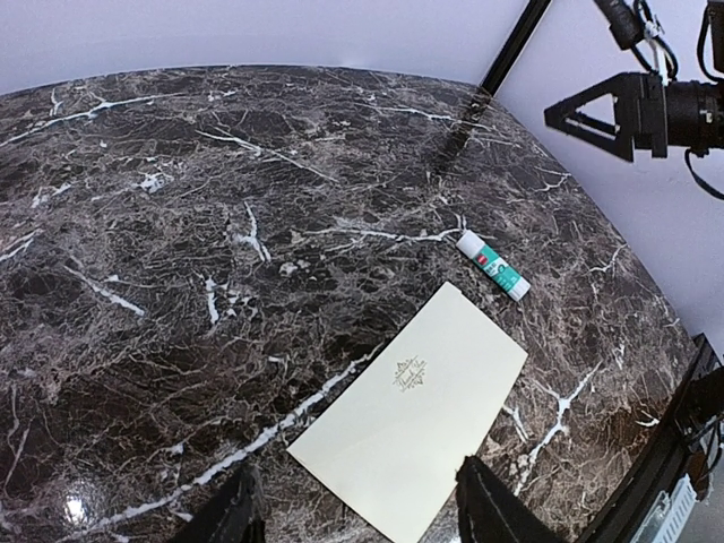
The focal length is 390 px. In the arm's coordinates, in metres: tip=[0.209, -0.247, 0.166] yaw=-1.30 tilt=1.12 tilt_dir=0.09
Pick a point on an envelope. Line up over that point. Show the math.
Envelope: at (388, 447)
Where the gripper would land: (277, 508)
Gap right in the picture ≈ 0.075 m
Gap up in the picture ≈ 0.047 m
Picture right, in the arm's axes = (cos(yaw), sin(yaw)) = (cos(-1.30), sin(-1.30)) = (0.267, -0.964)
Picture up, in the arm's axes = (-sin(yaw), cos(yaw)) = (0.964, 0.267)
Move = gap right · picture right + gap up · picture up = 0.075 · (0.267, -0.964) + 0.047 · (0.964, 0.267) = (0.065, -0.060) m
Goal = tip + move = (0.209, -0.247) + (0.065, -0.060) = (0.274, -0.307) m
Length of the move = √(0.065² + (-0.060)²) = 0.088 m
Lined up before the move (within 0.02 m)? 0.088 ≥ 0.02, so no
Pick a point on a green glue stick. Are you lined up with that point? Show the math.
Green glue stick: at (473, 248)
Where the gripper would land: (277, 508)
Gap right in the picture ≈ 0.175 m
Gap up in the picture ≈ 0.246 m
Picture right, in the arm's axes = (cos(yaw), sin(yaw)) = (cos(-1.30), sin(-1.30)) = (0.267, -0.964)
Picture up, in the arm's axes = (-sin(yaw), cos(yaw)) = (0.964, 0.267)
Move = gap right · picture right + gap up · picture up = 0.175 · (0.267, -0.964) + 0.246 · (0.964, 0.267) = (0.284, -0.103) m
Goal = tip + move = (0.209, -0.247) + (0.284, -0.103) = (0.493, -0.350) m
Length of the move = √(0.284² + (-0.103)²) = 0.302 m
Lined up (within 0.02 m)? 0.302 ≥ 0.02, so no
